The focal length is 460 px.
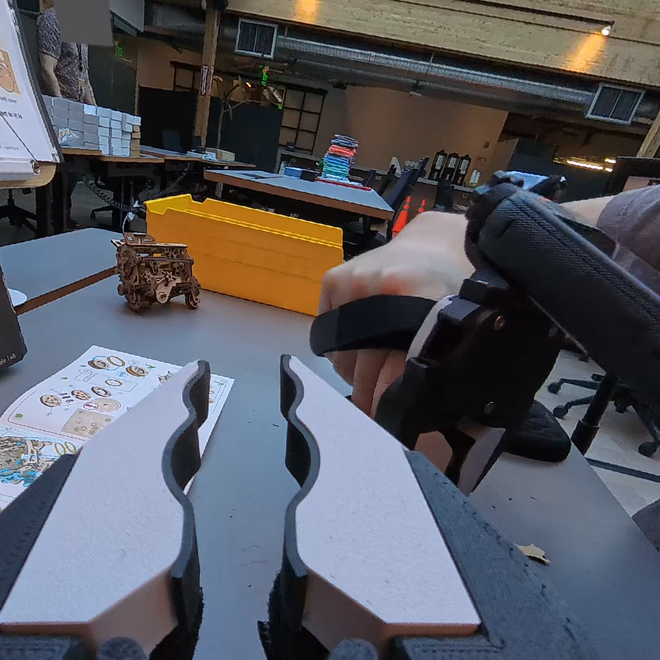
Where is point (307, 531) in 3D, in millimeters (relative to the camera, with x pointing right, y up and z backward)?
(-4, -34, -73)

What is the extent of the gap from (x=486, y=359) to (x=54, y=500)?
167 millimetres

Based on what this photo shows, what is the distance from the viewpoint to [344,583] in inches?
2.55

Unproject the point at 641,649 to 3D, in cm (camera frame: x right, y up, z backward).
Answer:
(16.7, -17.6, -25.9)

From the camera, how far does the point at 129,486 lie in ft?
0.254

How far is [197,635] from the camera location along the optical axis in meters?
0.179

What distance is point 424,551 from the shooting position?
0.239 ft

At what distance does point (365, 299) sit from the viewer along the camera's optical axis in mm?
227

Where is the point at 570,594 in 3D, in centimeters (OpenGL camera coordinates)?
(14.2, -16.1, -28.3)

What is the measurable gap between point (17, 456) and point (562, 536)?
0.371m

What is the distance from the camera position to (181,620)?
0.069 metres

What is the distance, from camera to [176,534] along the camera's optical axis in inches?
2.70

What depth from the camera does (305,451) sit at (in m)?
0.097

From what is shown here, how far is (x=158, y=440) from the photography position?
0.298ft
